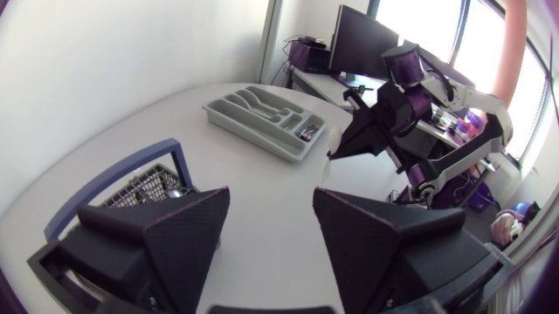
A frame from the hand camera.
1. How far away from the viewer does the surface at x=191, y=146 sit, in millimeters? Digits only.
525
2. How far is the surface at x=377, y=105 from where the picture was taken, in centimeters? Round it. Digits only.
26
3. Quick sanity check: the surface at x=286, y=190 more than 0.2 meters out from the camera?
yep
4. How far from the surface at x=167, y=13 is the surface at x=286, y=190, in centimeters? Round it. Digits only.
74
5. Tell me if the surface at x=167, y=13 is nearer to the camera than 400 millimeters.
nope
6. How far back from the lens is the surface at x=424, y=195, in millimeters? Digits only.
334
